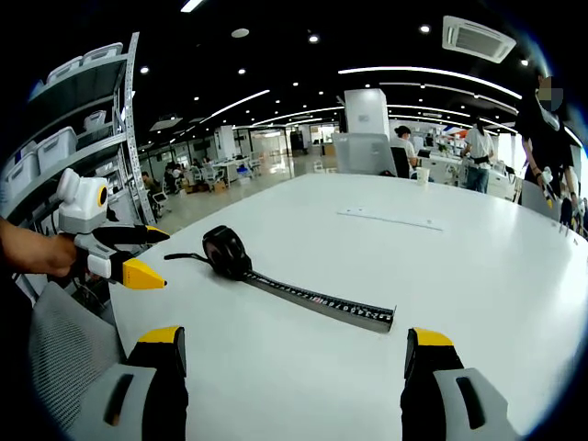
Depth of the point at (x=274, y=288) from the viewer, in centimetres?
28.0 cm

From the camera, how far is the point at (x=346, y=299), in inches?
9.9 in

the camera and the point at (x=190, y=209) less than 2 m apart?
no

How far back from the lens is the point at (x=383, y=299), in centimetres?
23.8 cm

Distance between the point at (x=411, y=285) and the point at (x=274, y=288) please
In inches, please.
8.2 in

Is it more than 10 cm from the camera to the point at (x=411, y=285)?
yes

